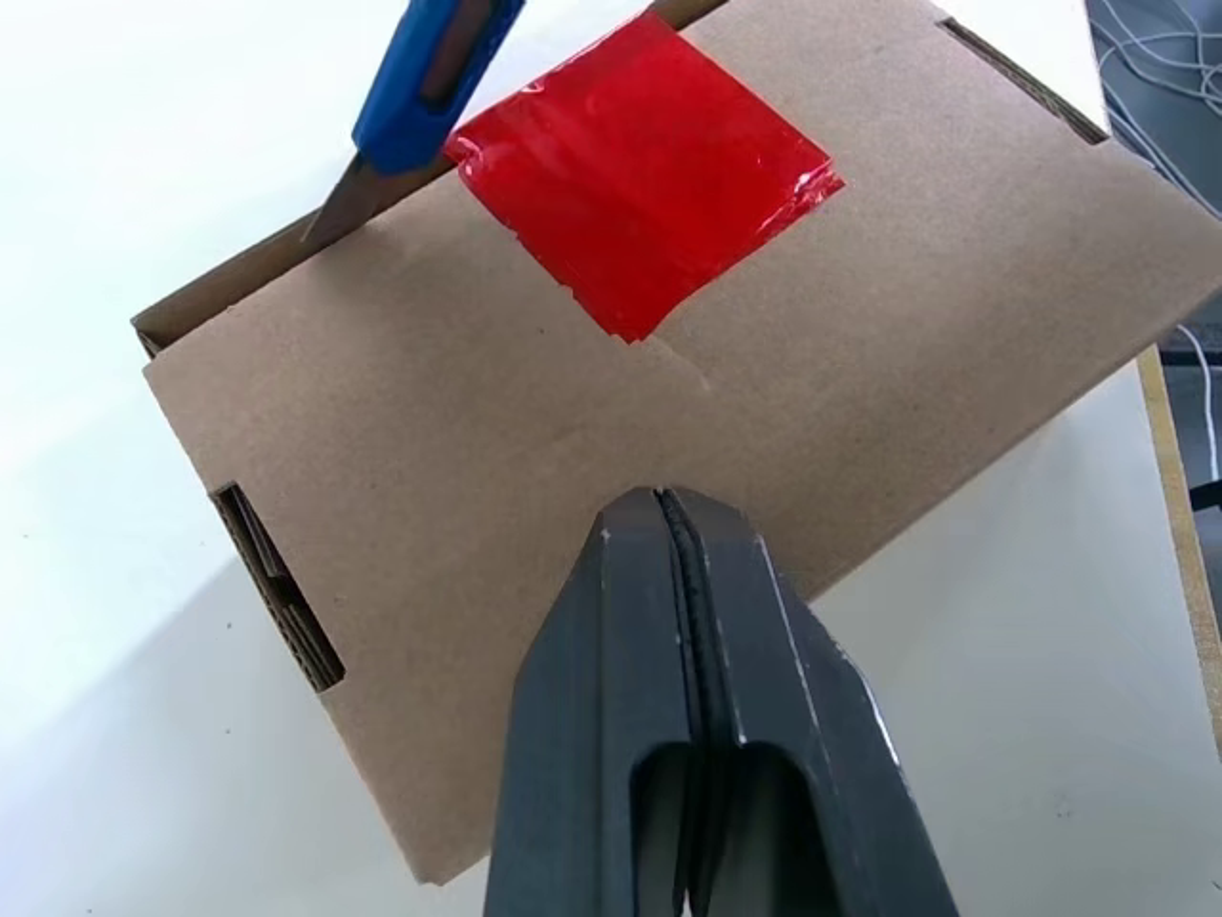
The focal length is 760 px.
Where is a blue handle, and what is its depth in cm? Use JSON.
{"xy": [401, 132], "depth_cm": 11.0}
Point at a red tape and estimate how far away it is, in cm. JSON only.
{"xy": [638, 170], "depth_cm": 13.1}
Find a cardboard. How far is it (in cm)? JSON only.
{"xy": [422, 421], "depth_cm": 11.4}
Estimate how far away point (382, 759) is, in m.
0.094
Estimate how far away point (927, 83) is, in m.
0.135
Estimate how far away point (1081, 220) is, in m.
0.121
